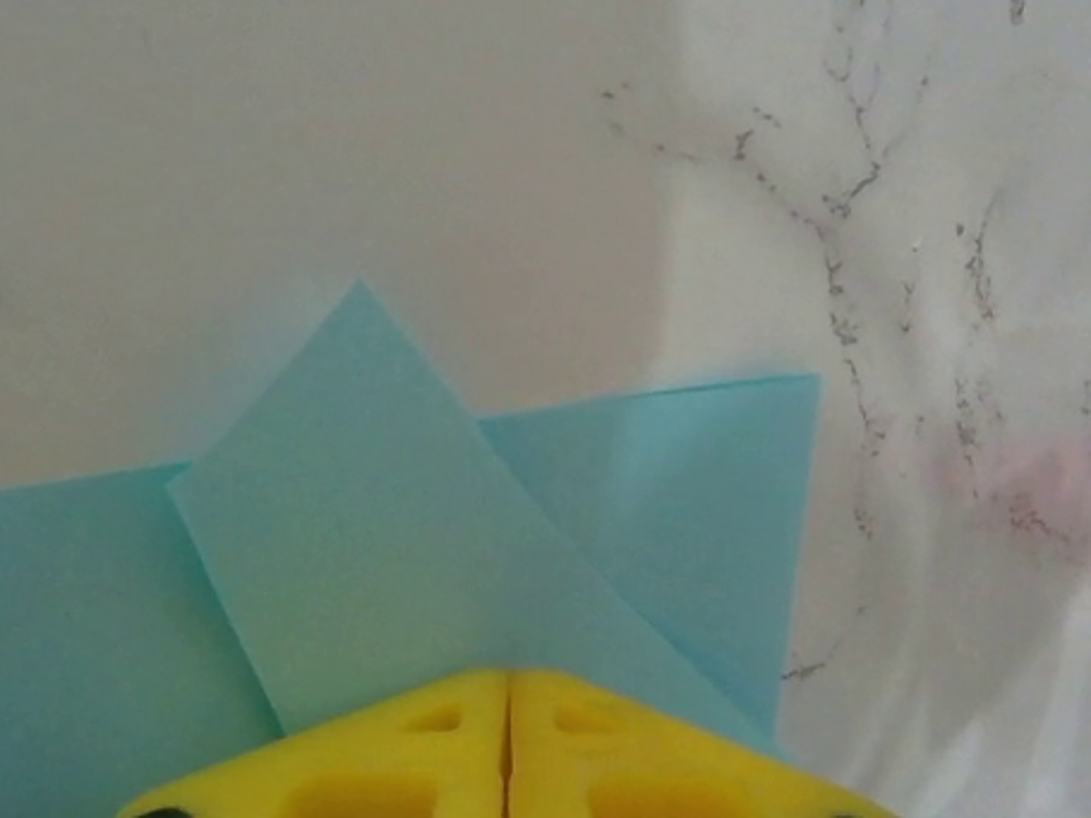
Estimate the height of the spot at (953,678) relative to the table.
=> 0 mm
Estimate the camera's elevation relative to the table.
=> 65 mm
